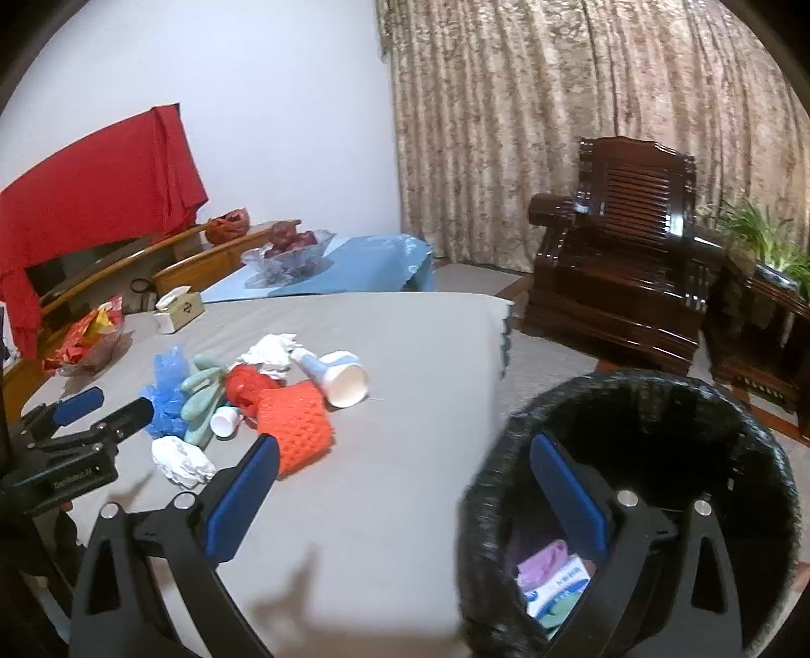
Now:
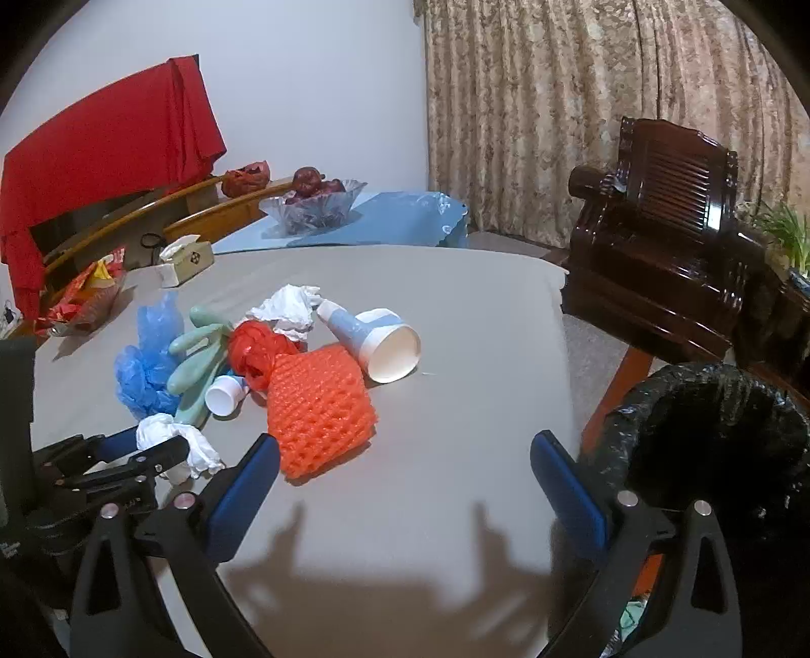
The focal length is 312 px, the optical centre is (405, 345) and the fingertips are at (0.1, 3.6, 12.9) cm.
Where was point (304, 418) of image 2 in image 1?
[282, 431]
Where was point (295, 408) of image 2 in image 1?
[276, 425]
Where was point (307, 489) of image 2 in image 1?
[286, 483]
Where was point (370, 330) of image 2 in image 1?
[328, 368]
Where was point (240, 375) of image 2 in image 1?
[236, 406]
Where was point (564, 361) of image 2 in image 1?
[486, 384]
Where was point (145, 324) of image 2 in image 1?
[161, 368]
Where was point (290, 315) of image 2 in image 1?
[272, 358]
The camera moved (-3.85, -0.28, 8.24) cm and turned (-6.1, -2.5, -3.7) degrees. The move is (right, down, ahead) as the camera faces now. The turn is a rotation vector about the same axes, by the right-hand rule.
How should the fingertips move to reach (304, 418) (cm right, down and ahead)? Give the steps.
Match in image 1: (282, 431)
Lens distortion: too large to triangulate
Depth by eye ≈ 17.5 cm
Right of the camera ≈ -6.0 cm
Down from the camera ≈ 4.3 cm
From the fingertips = (right, down, depth) - fingertips = (-6.0, 4.3, 17.5) - (0.1, 3.6, 12.9) = (-6.1, 0.7, 4.6) cm
Between the fingers? no
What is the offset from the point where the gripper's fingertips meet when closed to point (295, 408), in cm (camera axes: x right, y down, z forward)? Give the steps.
Match in image 1: (276, 425)
Lens distortion: too large to triangulate
Depth by eye ≈ 18.3 cm
Right of the camera ≈ -6.8 cm
Down from the camera ≈ 3.9 cm
From the fingertips = (right, down, depth) - fingertips = (-6.8, 3.9, 18.3) - (0.1, 3.6, 12.9) = (-6.9, 0.3, 5.4) cm
Between the fingers? no
